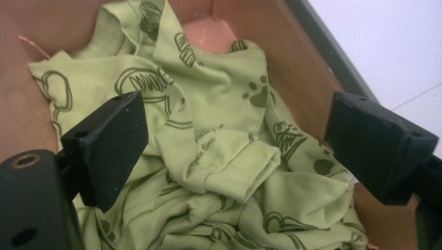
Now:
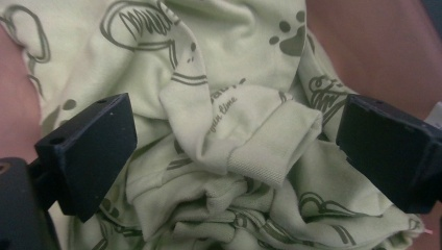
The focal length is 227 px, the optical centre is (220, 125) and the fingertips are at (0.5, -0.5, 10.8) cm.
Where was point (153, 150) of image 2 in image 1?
[148, 182]
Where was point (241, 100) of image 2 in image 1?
[218, 140]
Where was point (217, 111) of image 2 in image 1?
[200, 148]
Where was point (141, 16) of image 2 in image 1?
[145, 78]
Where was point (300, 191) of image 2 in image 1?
[266, 211]
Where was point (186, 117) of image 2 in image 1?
[175, 153]
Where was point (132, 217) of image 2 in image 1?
[127, 241]
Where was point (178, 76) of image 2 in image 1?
[171, 122]
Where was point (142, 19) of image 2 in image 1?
[145, 80]
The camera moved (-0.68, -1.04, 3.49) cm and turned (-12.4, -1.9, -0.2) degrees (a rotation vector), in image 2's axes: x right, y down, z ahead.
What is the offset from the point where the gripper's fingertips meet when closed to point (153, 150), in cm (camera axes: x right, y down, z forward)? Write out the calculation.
Same point in image 1: (148, 182)
Lens distortion: small
Without the rotation = (148, 182) rotated by (12.4, 1.9, 0.2) degrees = (158, 131)
Parallax in y = 131 - 150 = -19 px
Pixels from centre = 131 - 125 = 6 px
Depth = (focal length · move down - pixels from centre · move ahead) / parallax = (227 · (-1.04) - 6 · 3.49) / (-19) = (-236.08 - 20.94) / (-19) = -257.02 / (-19) = 13.5 cm
Right of the camera = (x - centre x) · depth / focal length = (153 - 220) · 13.5 / 227 = -4.0 cm
Down from the camera = (y - centre y) · depth / focal length = (150 - 125) · 13.5 / 227 = 1.5 cm
Offset = (right, down, depth) - fingertips = (-4.0, 1.5, 13.5) - (0.5, -0.5, 10.8) = (-4.5, 2.0, 2.7) cm
Between the fingers? no
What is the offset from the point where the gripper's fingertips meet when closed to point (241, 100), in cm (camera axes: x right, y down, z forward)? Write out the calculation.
Same point in image 1: (218, 140)
Lens distortion: small
Without the rotation = (218, 140) rotated by (12.4, 1.9, 0.2) degrees = (226, 91)
Parallax in x = 226 - 241 = -15 px
Pixels from centre = 226 - 220 = 6 px
Depth = (focal length · move right - pixels from centre · move ahead) / parallax = (227 · (-0.68) - 6 · 3.49) / (-15) = (-154.36 - 20.94) / (-15) = -175.3 / (-15) = 11.7 cm
Right of the camera = (x - centre x) · depth / focal length = (241 - 220) · 11.7 / 227 = 1.1 cm
Down from the camera = (y - centre y) · depth / focal length = (100 - 125) · 11.7 / 227 = -1.3 cm
Offset = (right, down, depth) - fingertips = (1.1, -1.3, 11.7) - (0.5, -0.5, 10.8) = (0.6, -0.8, 0.9) cm
Between the fingers? maybe
